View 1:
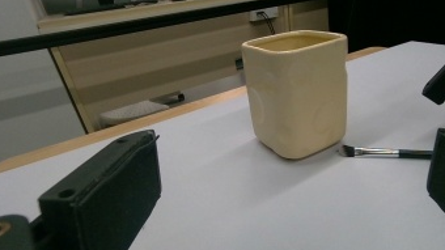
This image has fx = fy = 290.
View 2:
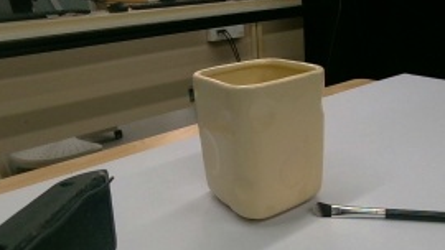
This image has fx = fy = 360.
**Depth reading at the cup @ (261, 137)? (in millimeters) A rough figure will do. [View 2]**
245

